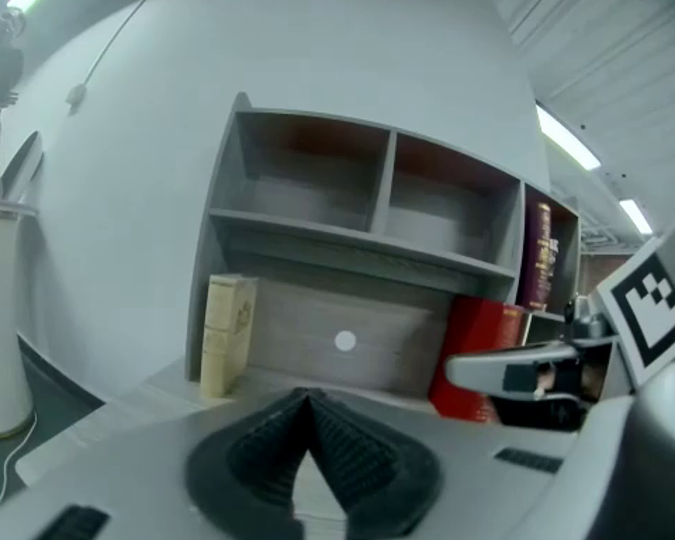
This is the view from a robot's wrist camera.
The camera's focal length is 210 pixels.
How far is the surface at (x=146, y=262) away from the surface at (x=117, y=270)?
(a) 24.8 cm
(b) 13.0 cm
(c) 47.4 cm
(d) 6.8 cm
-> (b) 13.0 cm
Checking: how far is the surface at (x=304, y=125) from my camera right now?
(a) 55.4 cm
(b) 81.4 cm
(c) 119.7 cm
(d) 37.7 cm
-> (d) 37.7 cm
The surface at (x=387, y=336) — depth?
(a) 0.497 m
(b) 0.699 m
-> (a) 0.497 m
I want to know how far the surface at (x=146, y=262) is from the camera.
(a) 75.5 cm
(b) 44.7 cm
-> (b) 44.7 cm
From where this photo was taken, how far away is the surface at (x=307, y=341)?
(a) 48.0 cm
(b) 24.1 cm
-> (a) 48.0 cm
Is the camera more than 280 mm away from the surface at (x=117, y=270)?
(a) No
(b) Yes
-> (b) Yes
